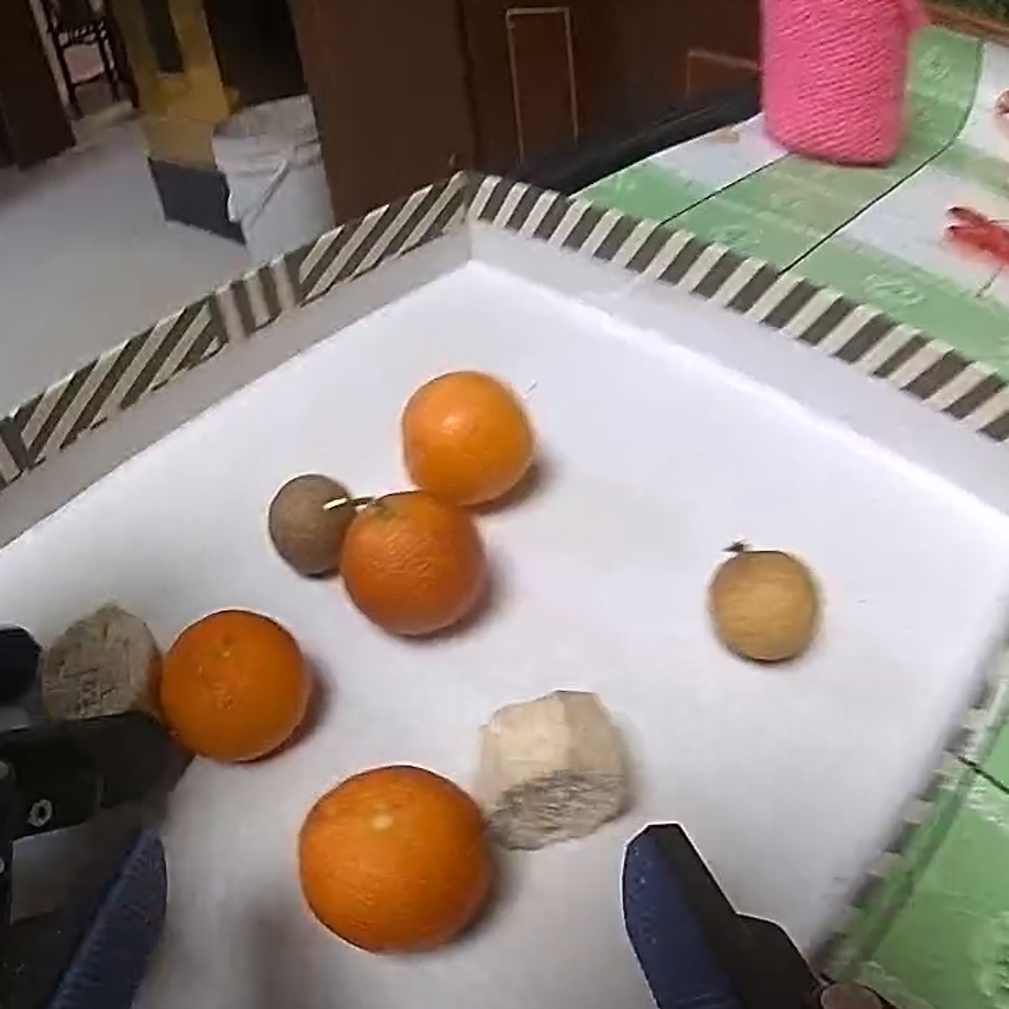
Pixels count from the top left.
If a scanner read the photo column by column starting from the right, which would it reach first: the beige chunk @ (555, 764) or the orange @ (393, 858)?
=> the beige chunk
Which of the orange @ (393, 858) or the small tan fruit @ (763, 595) leaves more empty space between itself and the top of the image?
=> the orange
From the camera's spot, on which side of the beige chunk should I tell someone to look for the orange @ (393, 858), right or left?
=> left
